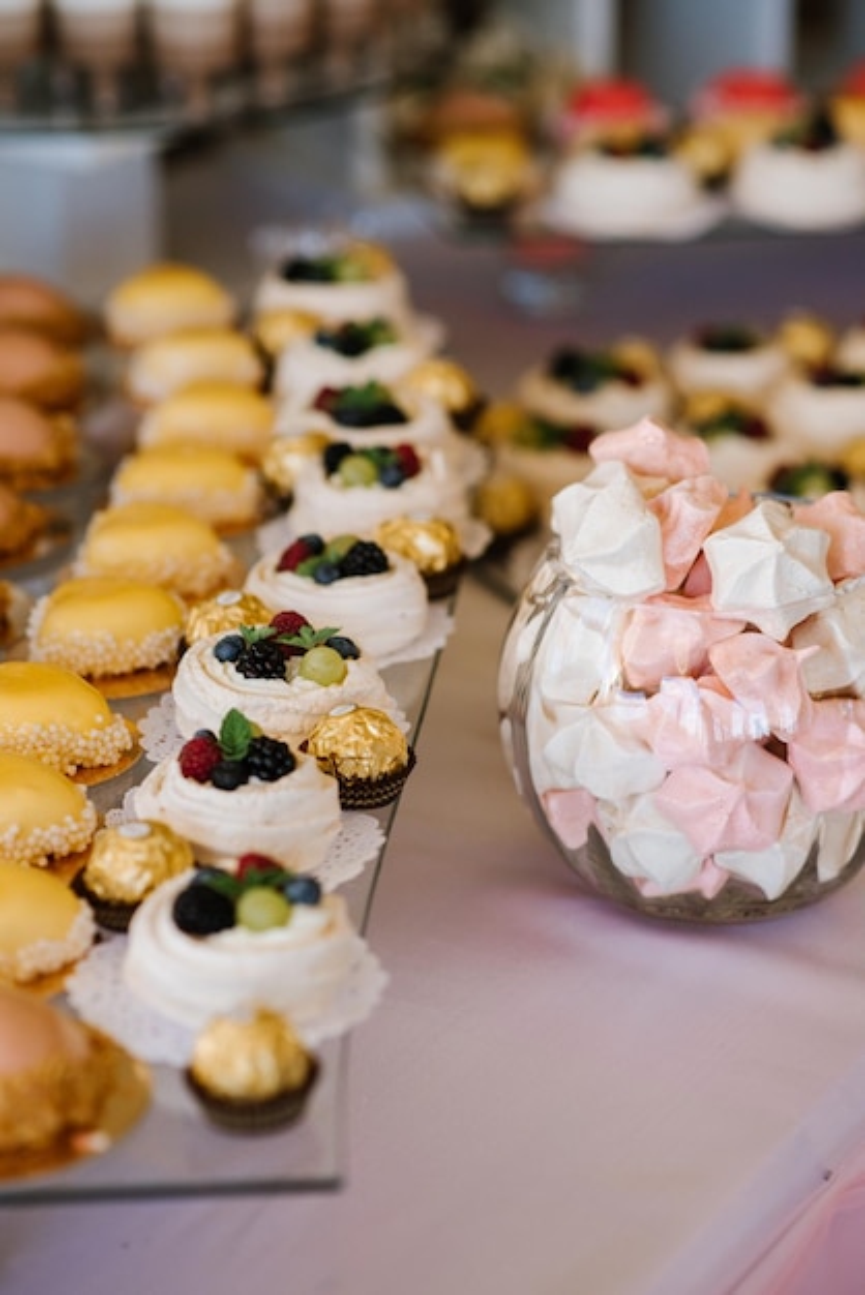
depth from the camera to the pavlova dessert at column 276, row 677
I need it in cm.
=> 102.7 centimeters
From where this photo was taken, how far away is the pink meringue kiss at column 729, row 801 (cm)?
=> 96.9 centimeters
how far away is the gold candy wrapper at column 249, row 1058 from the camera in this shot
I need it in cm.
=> 85.7 centimeters
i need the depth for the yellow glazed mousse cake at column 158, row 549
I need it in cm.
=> 117.6 centimeters
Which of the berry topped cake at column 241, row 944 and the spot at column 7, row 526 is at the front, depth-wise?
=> the berry topped cake at column 241, row 944
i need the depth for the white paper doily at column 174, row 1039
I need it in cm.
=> 88.7 centimeters
